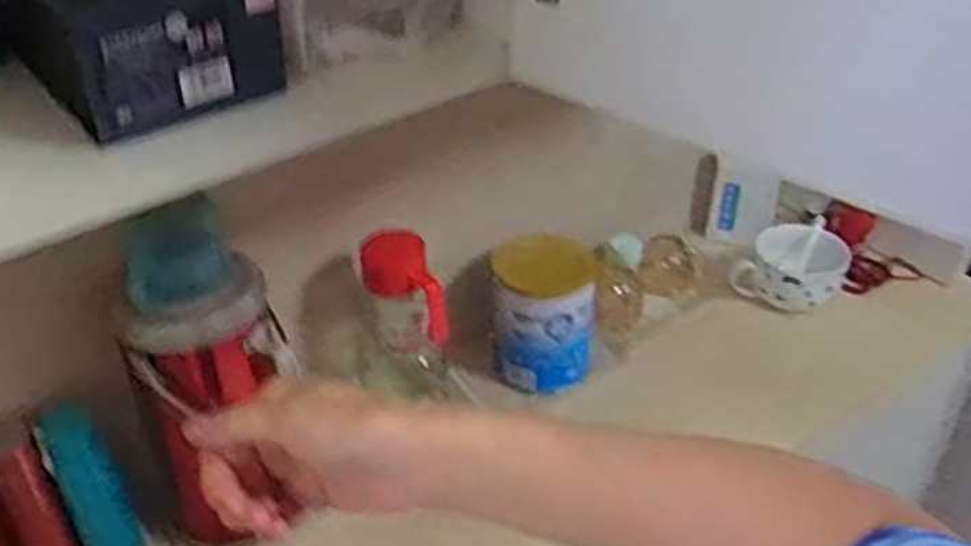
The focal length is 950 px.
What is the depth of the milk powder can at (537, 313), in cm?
120.4
